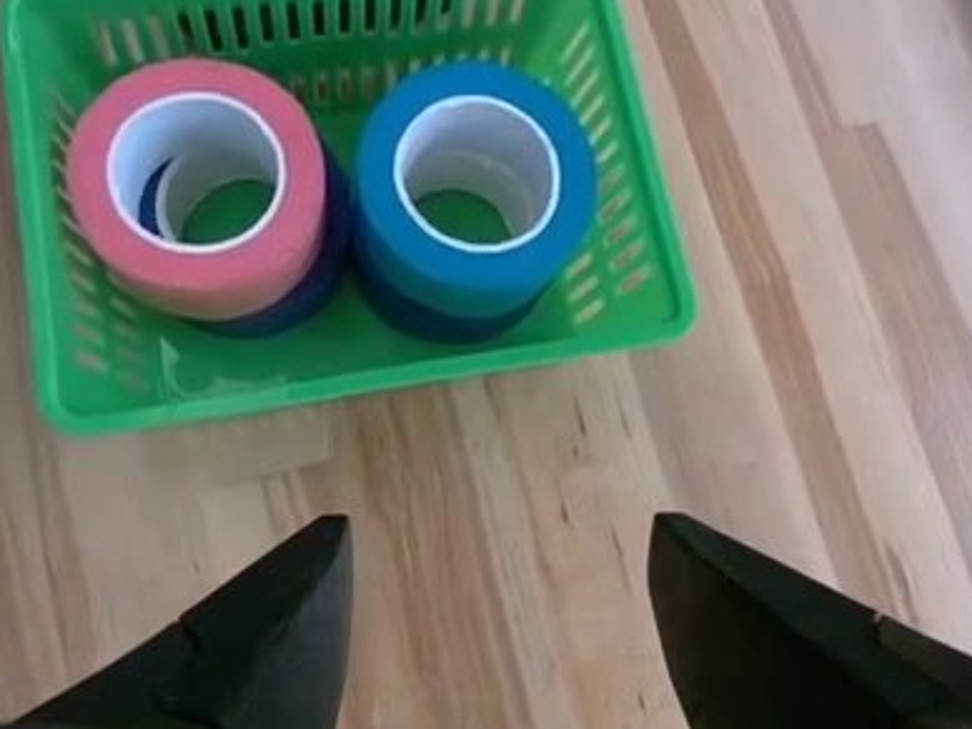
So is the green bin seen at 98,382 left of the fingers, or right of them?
Compared with the jaws, the green bin seen at 98,382 is off to the left.
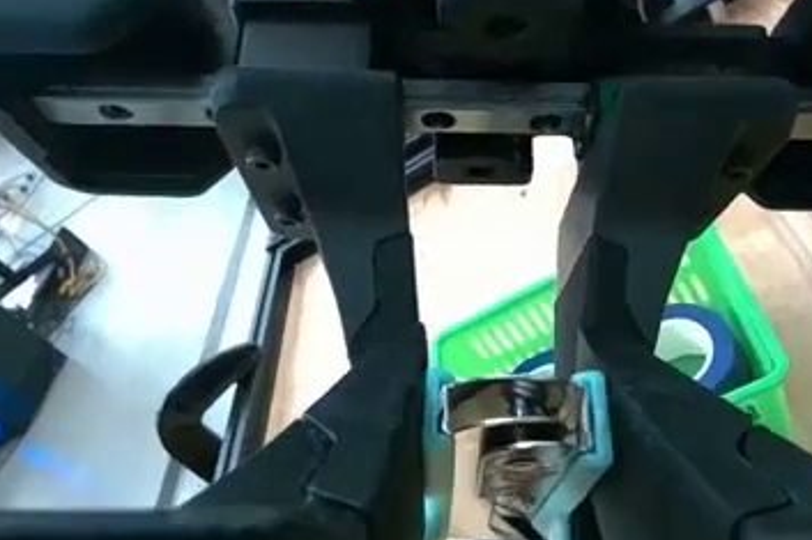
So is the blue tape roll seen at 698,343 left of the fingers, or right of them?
Compared with the jaws, the blue tape roll seen at 698,343 is off to the right.
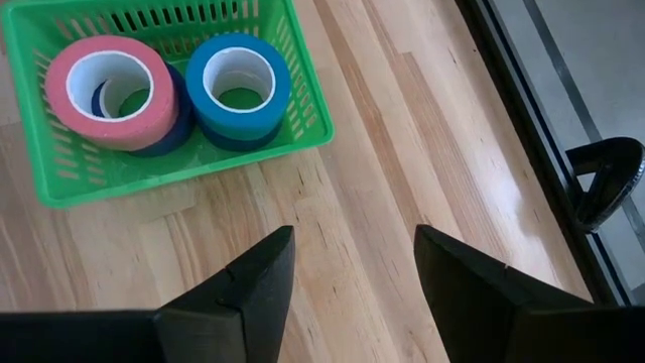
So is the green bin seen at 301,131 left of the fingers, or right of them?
Compared with the jaws, the green bin seen at 301,131 is off to the left.
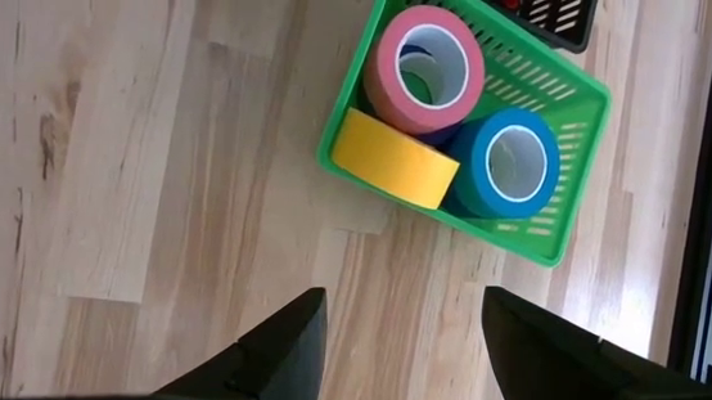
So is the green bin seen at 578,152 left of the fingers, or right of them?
Compared with the jaws, the green bin seen at 578,152 is off to the right.
